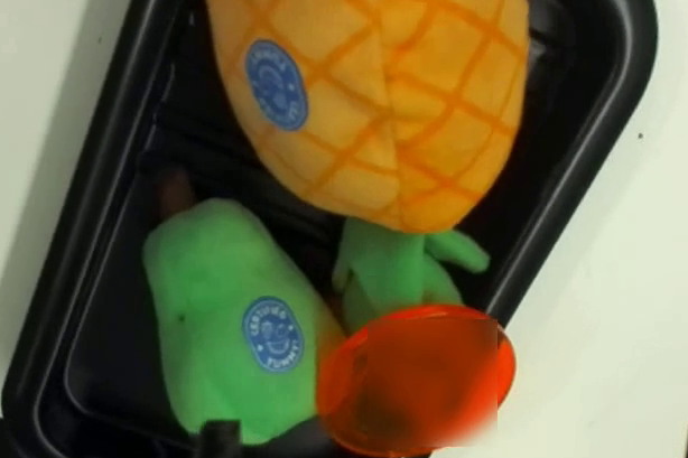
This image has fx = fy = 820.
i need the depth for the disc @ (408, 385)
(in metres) 0.267 metres
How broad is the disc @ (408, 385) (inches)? 2.8 inches
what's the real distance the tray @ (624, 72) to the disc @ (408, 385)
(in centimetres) 11.7 centimetres
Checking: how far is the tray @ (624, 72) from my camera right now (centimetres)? 25.2 centimetres
